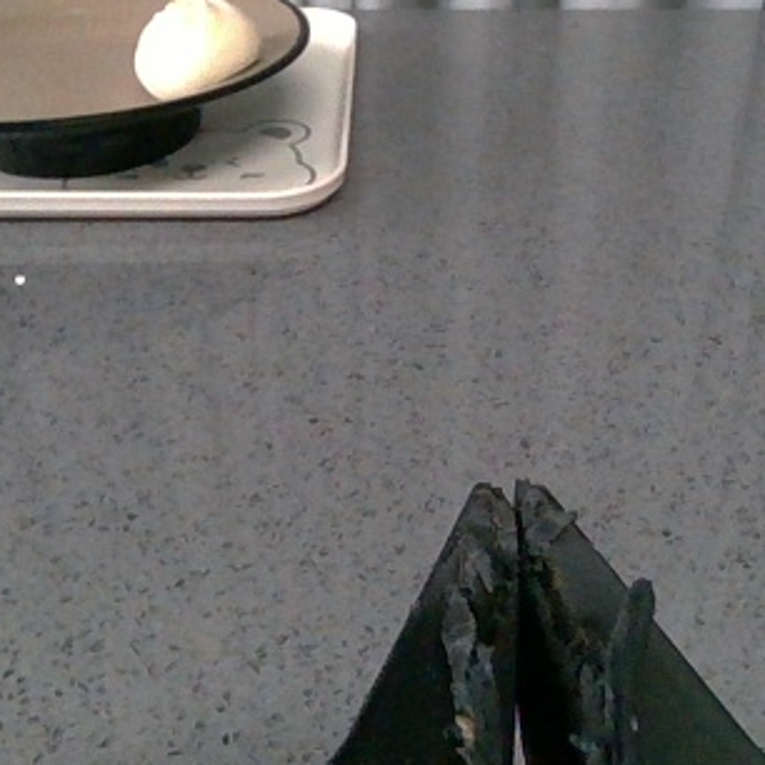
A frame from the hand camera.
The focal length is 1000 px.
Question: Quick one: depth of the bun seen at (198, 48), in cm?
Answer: 45cm

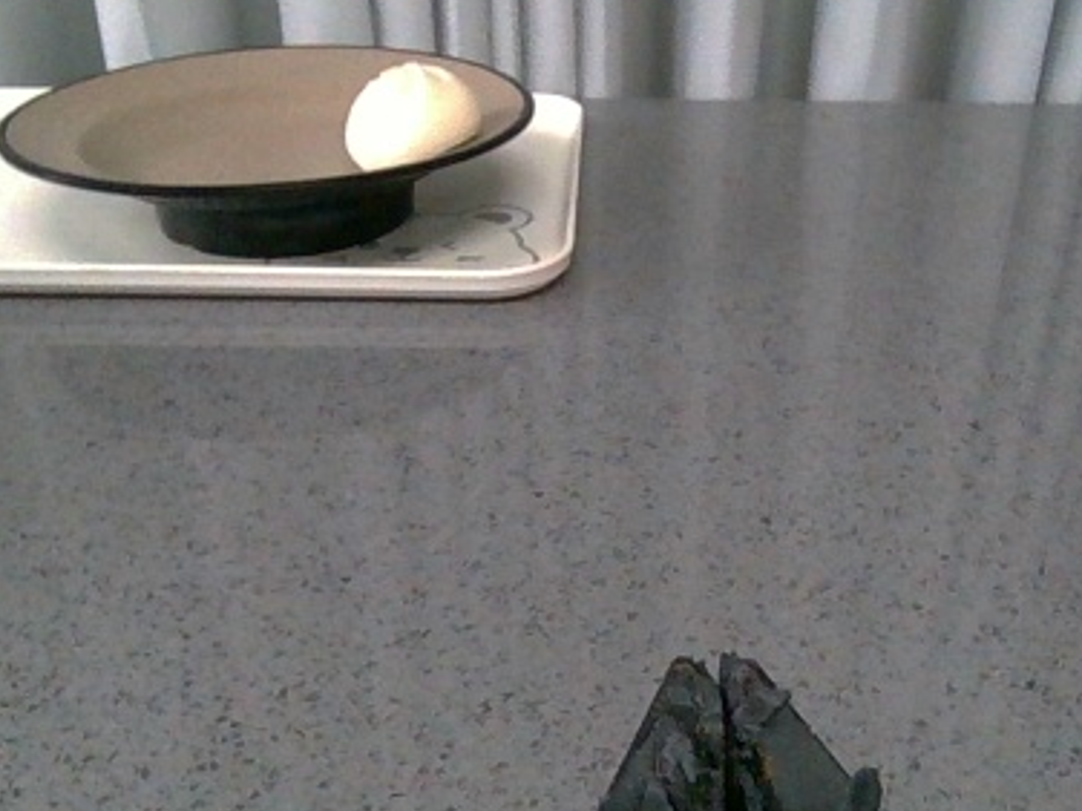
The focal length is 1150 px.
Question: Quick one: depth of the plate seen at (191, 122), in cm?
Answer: 56cm

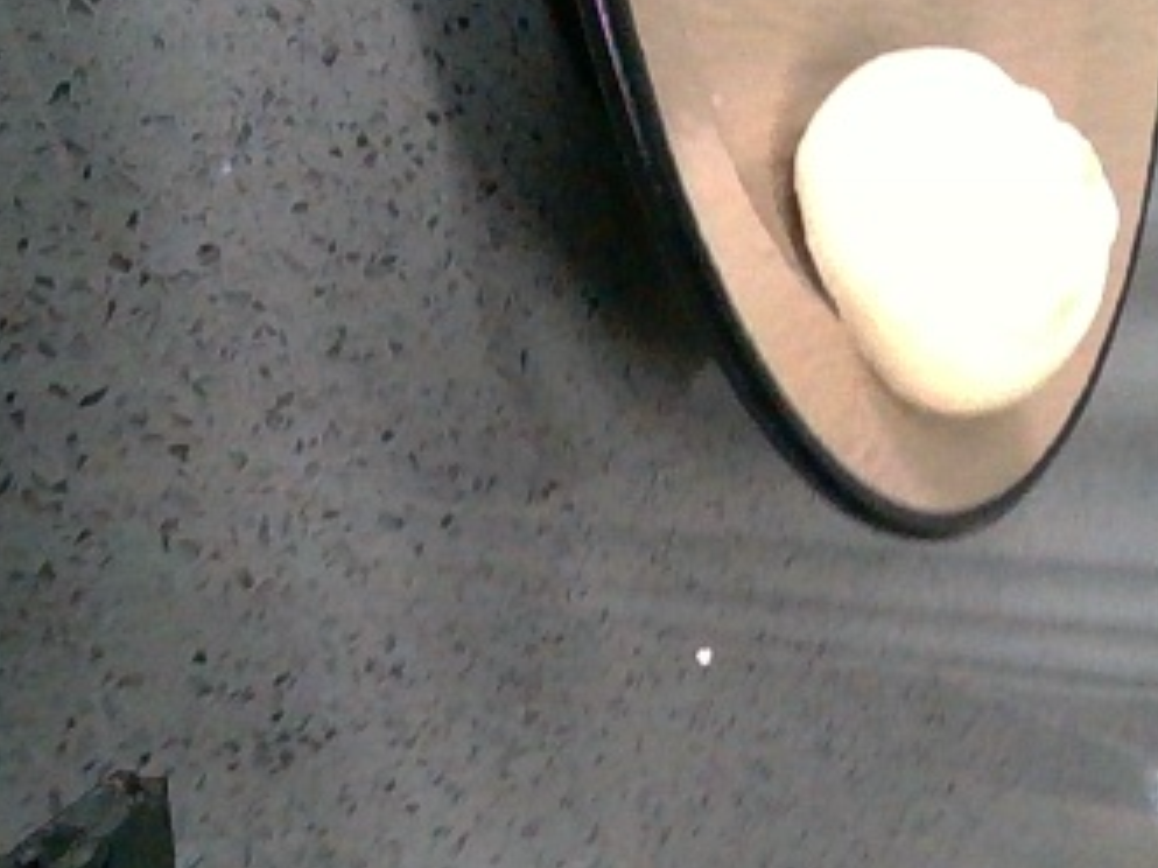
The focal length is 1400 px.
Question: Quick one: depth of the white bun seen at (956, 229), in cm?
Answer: 20cm

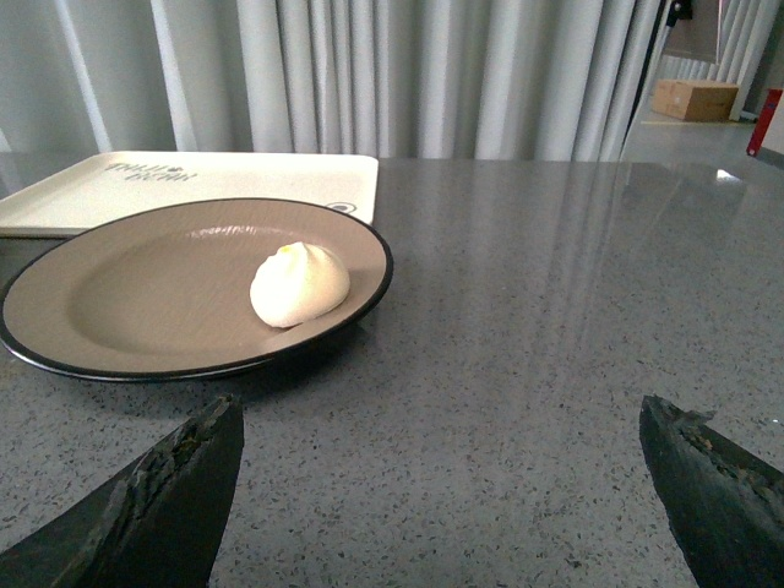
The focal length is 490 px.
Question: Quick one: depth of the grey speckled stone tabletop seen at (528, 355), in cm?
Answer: 31cm

